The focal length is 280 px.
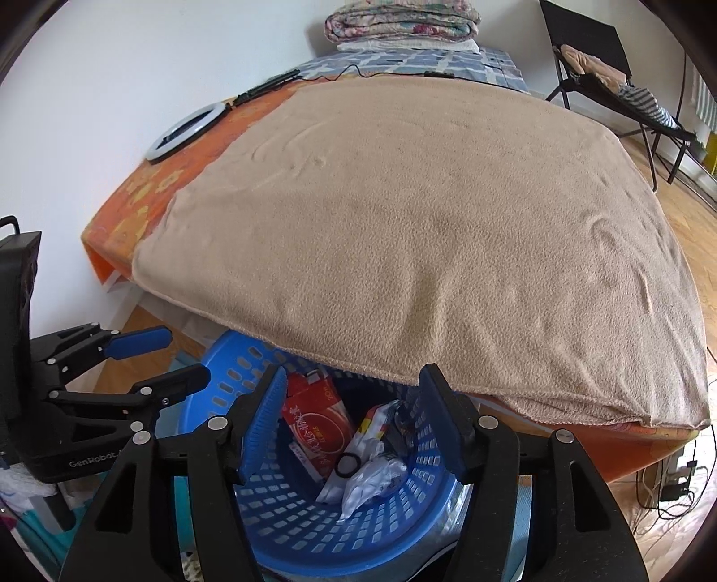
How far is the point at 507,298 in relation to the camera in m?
0.160

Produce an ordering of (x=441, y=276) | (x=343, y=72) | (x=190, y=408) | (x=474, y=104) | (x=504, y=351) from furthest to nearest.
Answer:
1. (x=343, y=72)
2. (x=474, y=104)
3. (x=190, y=408)
4. (x=441, y=276)
5. (x=504, y=351)

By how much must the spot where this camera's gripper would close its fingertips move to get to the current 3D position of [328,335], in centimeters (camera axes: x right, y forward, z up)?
(-1.6, 4.2, 1.2)

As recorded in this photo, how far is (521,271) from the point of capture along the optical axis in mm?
167

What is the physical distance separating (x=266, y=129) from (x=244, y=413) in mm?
428

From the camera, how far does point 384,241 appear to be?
201 millimetres

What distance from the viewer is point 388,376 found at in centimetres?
15.0

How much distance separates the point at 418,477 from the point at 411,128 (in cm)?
40.6

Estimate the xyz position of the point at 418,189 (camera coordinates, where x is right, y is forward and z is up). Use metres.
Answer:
(0.057, 0.221, 0.094)

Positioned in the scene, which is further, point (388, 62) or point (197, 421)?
point (388, 62)

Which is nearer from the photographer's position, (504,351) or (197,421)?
(504,351)

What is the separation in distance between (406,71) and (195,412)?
2.895ft

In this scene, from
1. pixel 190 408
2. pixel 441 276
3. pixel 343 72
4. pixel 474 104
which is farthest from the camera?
pixel 343 72

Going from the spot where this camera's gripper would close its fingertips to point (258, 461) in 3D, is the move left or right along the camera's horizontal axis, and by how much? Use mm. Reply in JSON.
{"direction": "left", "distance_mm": 31}

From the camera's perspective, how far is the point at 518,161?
23.0 centimetres

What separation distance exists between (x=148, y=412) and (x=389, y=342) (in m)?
0.138

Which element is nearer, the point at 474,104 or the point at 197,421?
the point at 197,421

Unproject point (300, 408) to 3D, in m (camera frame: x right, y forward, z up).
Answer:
(-0.069, 0.341, -0.147)

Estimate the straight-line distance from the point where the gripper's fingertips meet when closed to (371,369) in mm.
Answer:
28

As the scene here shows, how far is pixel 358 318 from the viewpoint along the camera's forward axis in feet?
0.565

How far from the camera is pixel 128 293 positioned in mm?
653

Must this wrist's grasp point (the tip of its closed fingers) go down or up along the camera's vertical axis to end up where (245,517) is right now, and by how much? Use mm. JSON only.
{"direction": "down", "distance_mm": 169}

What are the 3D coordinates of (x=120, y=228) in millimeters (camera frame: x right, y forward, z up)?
(-418, 352, 124)

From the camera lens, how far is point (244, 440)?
6.9 centimetres

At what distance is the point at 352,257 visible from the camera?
0.645 ft

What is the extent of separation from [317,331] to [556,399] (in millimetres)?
157

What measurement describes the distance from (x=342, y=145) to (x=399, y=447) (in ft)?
1.297
